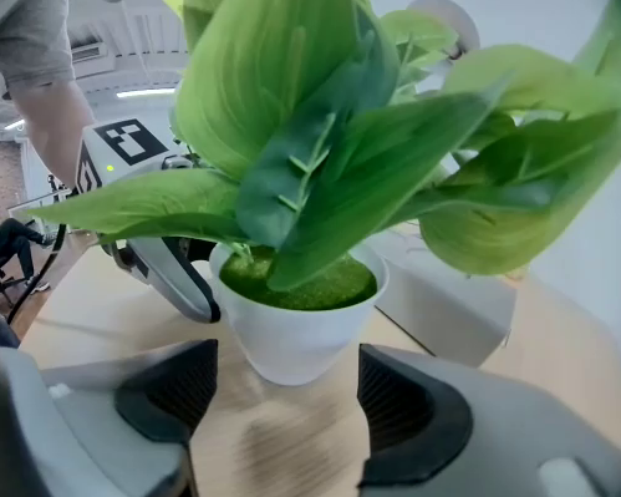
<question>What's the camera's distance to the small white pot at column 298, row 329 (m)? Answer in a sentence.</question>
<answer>In this image, the depth of the small white pot at column 298, row 329 is roughly 0.076 meters.</answer>
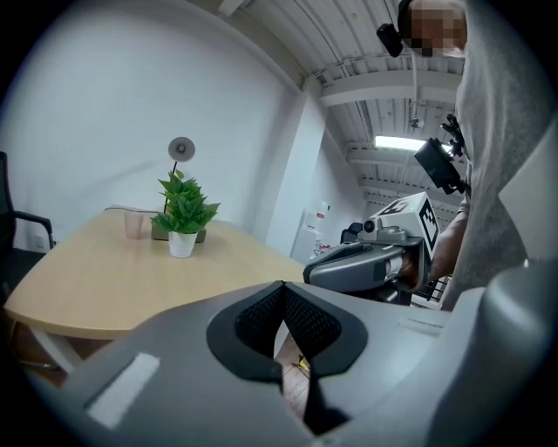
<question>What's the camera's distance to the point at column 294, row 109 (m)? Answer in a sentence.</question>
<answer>In this image, the depth of the point at column 294, row 109 is roughly 1.333 meters.</answer>
